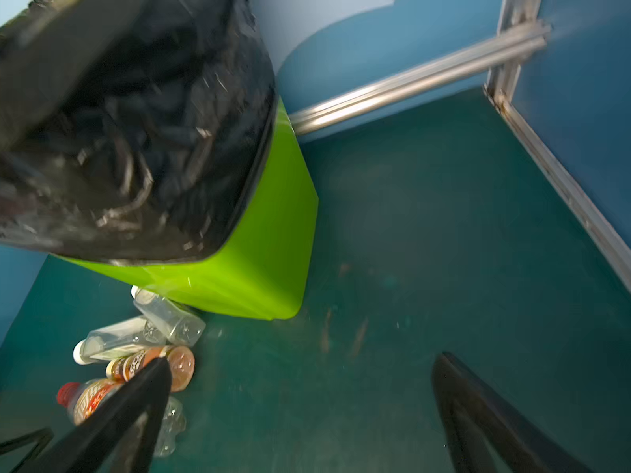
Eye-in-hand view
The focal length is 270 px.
Input: How far into the scene is the bin at (261,253), counting from the camera, in cm? No need to be exact. Say it as you would aloud.
Output: twenty-nine centimetres
Input: Pixel (430,282) is how far from the camera, in cm? No need to be exact. Say it as you would aloud.
Output: thirty-eight centimetres
Input: Camera distance of pixel (555,405), in cm? No need to be exact. Say it as you would aloud.
Output: thirty centimetres
Input: what depth is pixel (575,289) at
[cm] No need to be exact. Say it as you would aloud.
Output: thirty-four centimetres
